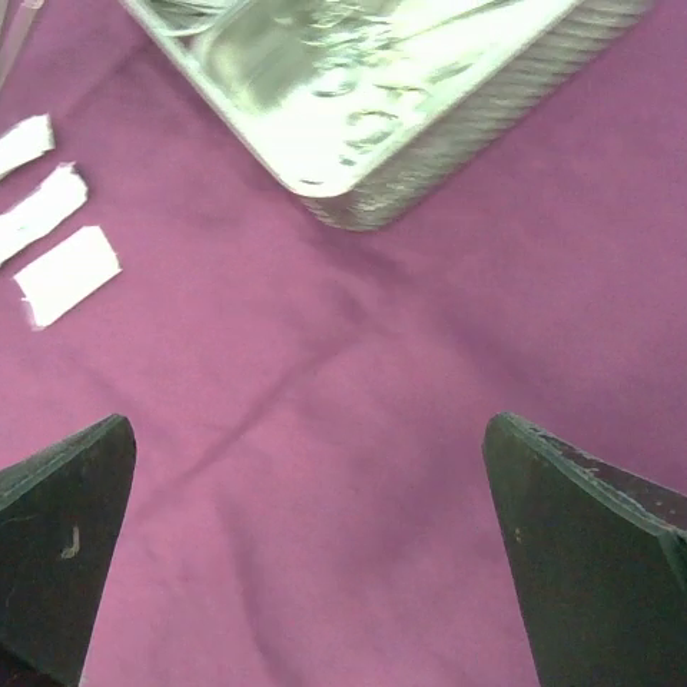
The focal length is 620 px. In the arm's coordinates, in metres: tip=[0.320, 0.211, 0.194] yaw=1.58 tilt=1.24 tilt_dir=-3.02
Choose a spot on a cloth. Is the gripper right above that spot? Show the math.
Cloth: pixel (641, 286)
Going straight down, the gripper lands at: (426, 503)
Gap right in the picture ≈ 0.116 m
Gap up in the picture ≈ 0.103 m
Picture right, in the arm's axes = (cos(yaw), sin(yaw)) = (cos(1.58), sin(1.58)) = (-0.009, 1.000)
Picture up, in the arm's axes = (-sin(yaw), cos(yaw)) = (-1.000, -0.009)
Move = gap right × picture right + gap up × picture up = 0.116 × (-0.009, 1.000) + 0.103 × (-1.000, -0.009) = (-0.104, 0.115) m
Goal = tip + move = (0.320, 0.211) + (-0.104, 0.115) = (0.216, 0.326) m
Distance to move = √((-0.104)² + 0.115²) = 0.155 m
Lined up (within 0.02 m)? 0.155 ≥ 0.02, so no
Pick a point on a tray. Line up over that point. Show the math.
Tray: pixel (249, 63)
Going straight down, the gripper lands at: (426, 503)
Gap right in the picture ≈ -0.101 m
Gap up in the picture ≈ 0.298 m
Picture right, in the arm's axes = (cos(yaw), sin(yaw)) = (cos(1.58), sin(1.58)) = (-0.009, 1.000)
Picture up, in the arm's axes = (-sin(yaw), cos(yaw)) = (-1.000, -0.009)
Move = gap right × picture right + gap up × picture up = -0.101 × (-0.009, 1.000) + 0.298 × (-1.000, -0.009) = (-0.297, -0.104) m
Goal = tip + move = (0.320, 0.211) + (-0.297, -0.104) = (0.023, 0.107) m
Distance to move = √((-0.297)² + (-0.104)²) = 0.315 m
Lined up before moving (within 0.02 m)? 0.315 ≥ 0.02, so no
